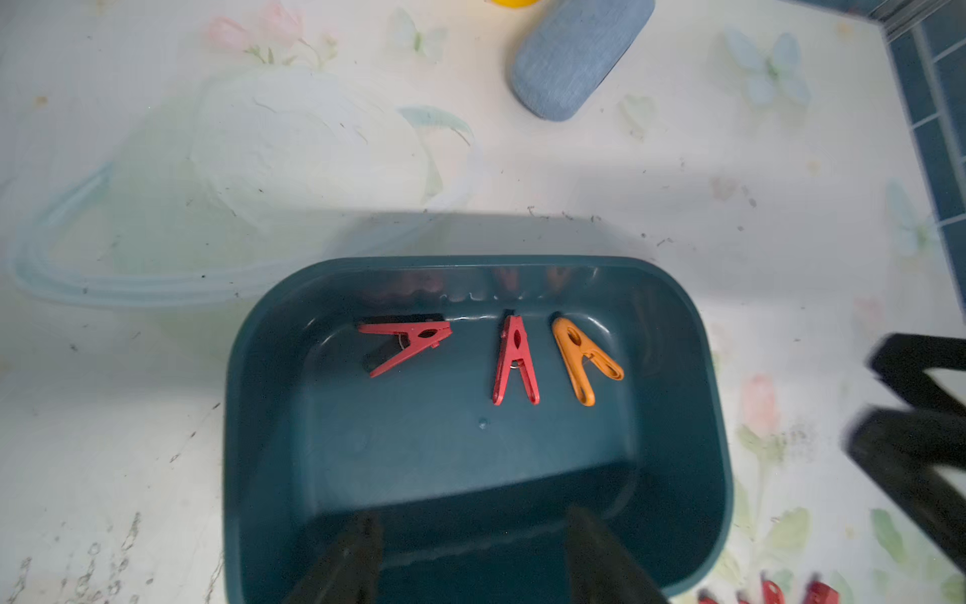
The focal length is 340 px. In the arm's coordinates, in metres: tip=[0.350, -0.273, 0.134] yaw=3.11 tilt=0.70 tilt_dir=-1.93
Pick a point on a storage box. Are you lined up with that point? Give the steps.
Storage box: pixel (418, 459)
Spot straight below the gripper: (421, 447)
Gap right in the picture ≈ -0.002 m
Gap up in the picture ≈ -0.007 m
Picture right, in the arm's axes = (cos(yaw), sin(yaw)) = (cos(3.11), sin(3.11)) = (-1.000, 0.032)
Picture up, in the arm's axes = (-sin(yaw), cos(yaw)) = (-0.032, -1.000)
Move = gap right · picture right + gap up · picture up = -0.002 · (-1.000, 0.032) + (-0.007) · (-0.032, -1.000) = (0.002, 0.007) m
Target = tip + move = (0.350, -0.273) + (0.002, 0.007) = (0.352, -0.266) m
Length of the move = √(0.002² + 0.007²) = 0.007 m
Lined up (within 0.02 m)? 0.007 < 0.02, so yes
